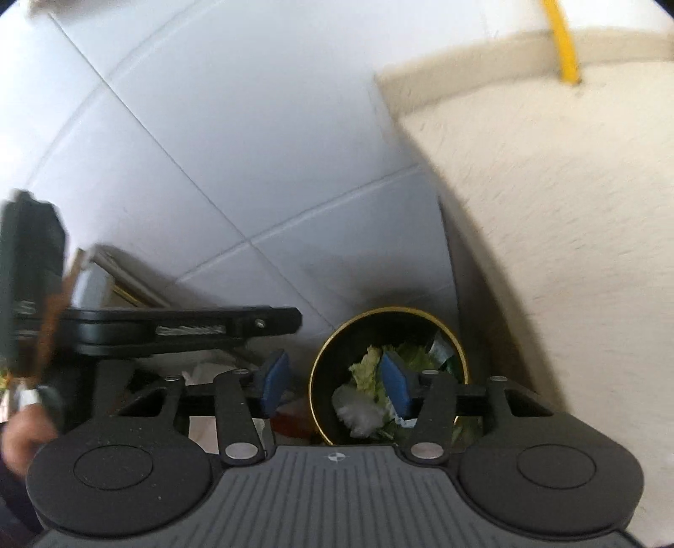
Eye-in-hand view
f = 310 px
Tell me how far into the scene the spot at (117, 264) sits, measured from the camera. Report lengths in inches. Around 12.9 inches.
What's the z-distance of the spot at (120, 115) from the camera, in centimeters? Around 19.9 centimeters.
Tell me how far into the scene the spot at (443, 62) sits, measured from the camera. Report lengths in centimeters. Around 20.7 centimeters.
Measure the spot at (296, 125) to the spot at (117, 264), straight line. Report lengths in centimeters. Around 28.0 centimeters.
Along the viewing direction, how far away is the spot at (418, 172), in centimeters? Around 31.8 centimeters.
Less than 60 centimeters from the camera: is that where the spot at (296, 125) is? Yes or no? Yes.
